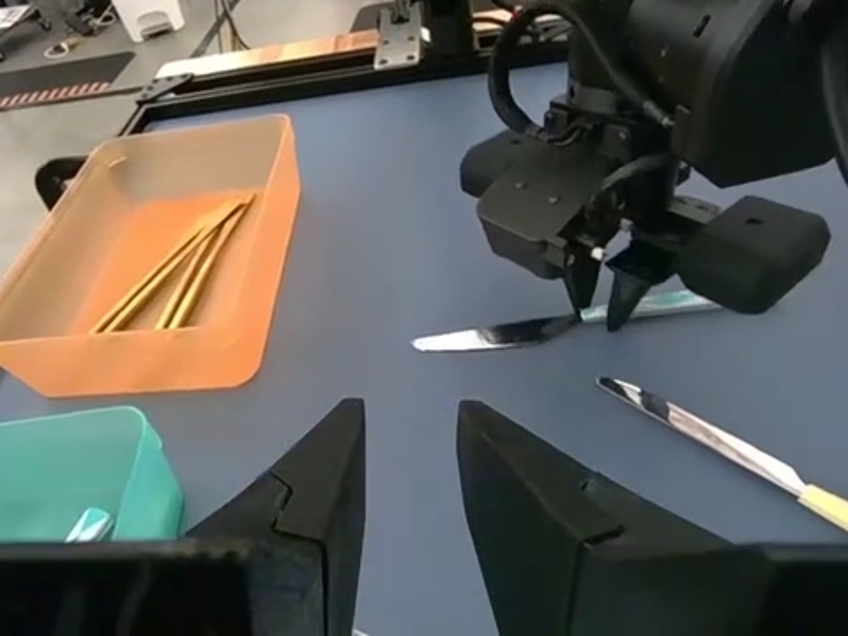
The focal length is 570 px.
Estimate the distance from the fingertips to the yellow-handled knife. [centimeters]
Answer: approximately 25.8 centimetres
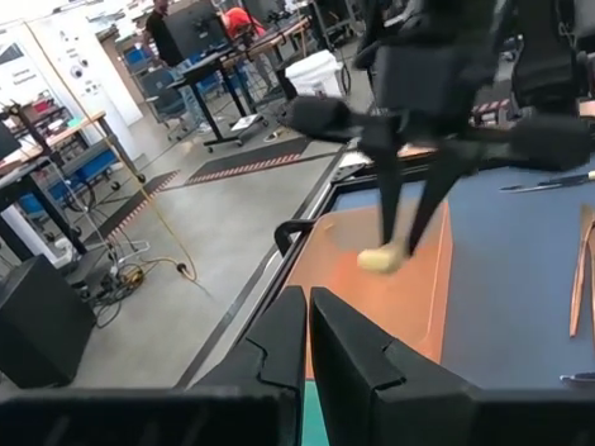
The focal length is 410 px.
Estimate the distance from the fingertips to the orange bin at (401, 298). [centimeters]
Answer: approximately 42.2 centimetres
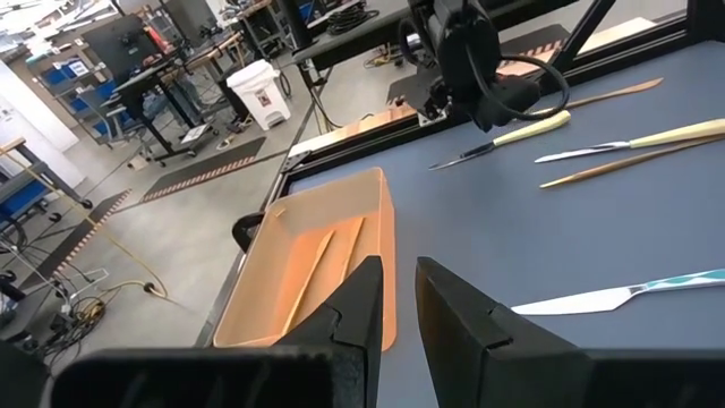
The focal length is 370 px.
Estimate the distance from the fingertips to the knife at (603, 300). [centimeters]
Answer: approximately 28.6 centimetres
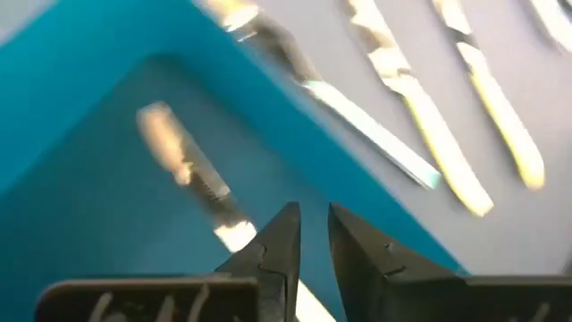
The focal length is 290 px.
Estimate the distance from the fingertips to the pale yellow-handled knife at (521, 144). [centimeters]
Answer: approximately 23.2 centimetres
